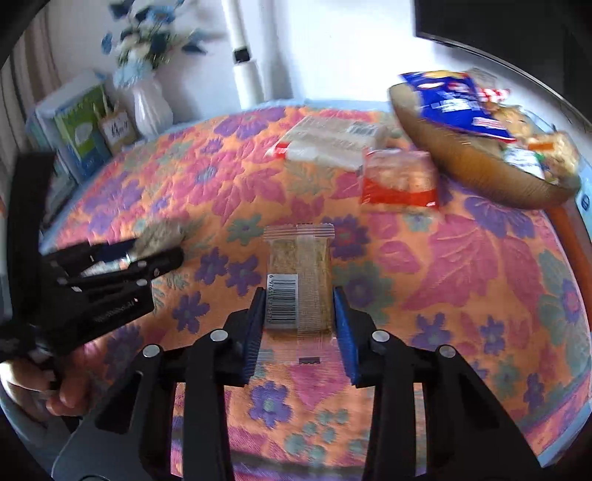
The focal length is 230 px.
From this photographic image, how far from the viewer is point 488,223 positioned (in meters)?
0.154

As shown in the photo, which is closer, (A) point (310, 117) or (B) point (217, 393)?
(B) point (217, 393)

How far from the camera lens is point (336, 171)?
0.228 metres

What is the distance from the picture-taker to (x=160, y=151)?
0.353 metres

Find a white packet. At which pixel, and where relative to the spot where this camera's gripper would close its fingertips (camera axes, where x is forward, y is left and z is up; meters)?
[333, 144], offset (0.096, -0.039, 0.136)

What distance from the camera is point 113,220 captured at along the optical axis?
233mm

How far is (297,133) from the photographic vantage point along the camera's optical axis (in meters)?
0.249

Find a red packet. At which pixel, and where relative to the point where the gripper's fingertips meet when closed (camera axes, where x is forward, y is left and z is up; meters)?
(401, 177), offset (0.030, -0.081, 0.084)

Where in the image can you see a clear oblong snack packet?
(299, 266)

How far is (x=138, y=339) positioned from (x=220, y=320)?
0.238 feet

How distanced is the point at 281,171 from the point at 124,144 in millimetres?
547

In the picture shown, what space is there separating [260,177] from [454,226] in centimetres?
19.6

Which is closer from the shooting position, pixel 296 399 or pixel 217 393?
pixel 217 393

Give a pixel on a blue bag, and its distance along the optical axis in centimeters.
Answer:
[455,100], 12.3 centimeters

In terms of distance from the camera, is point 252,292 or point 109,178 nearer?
point 252,292

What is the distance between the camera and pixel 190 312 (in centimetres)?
14.3

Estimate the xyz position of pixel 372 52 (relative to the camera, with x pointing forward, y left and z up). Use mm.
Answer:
(319, -151, 368)

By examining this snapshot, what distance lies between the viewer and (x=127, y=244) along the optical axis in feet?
0.564

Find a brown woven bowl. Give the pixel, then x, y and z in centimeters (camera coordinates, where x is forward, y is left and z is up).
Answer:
(462,174), at (14.9, -14.1, 5.5)

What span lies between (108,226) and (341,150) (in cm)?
30.2

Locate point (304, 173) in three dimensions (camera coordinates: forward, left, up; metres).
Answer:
(0.232, -0.010, 0.069)

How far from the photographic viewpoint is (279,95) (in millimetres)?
427
